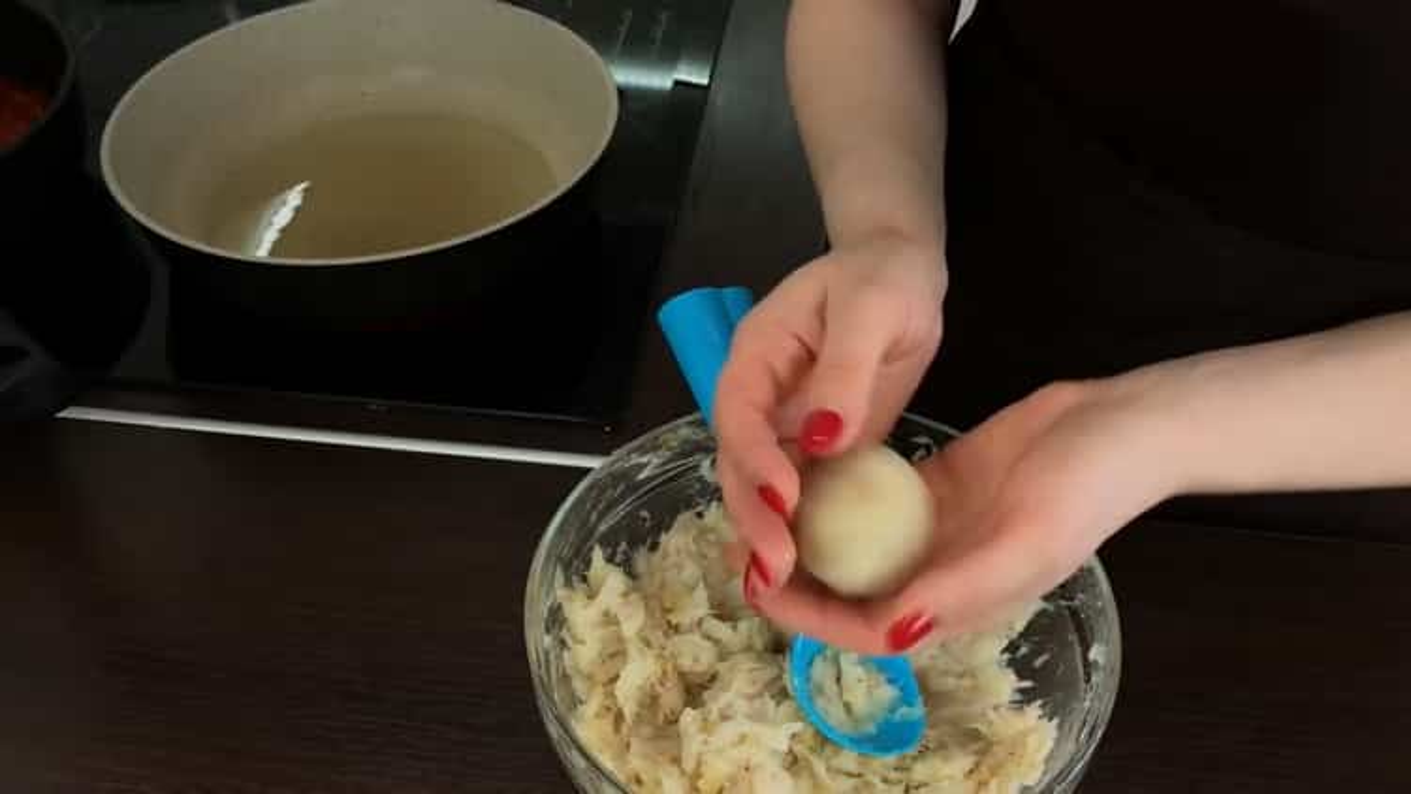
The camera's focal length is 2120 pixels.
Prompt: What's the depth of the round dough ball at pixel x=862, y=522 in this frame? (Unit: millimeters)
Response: 700

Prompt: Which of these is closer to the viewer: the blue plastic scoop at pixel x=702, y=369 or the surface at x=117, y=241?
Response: blue plastic scoop at pixel x=702, y=369

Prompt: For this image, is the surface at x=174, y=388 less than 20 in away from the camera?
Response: No.

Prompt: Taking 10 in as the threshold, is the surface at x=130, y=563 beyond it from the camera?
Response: Yes.

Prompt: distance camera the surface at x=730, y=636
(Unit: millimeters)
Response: 781

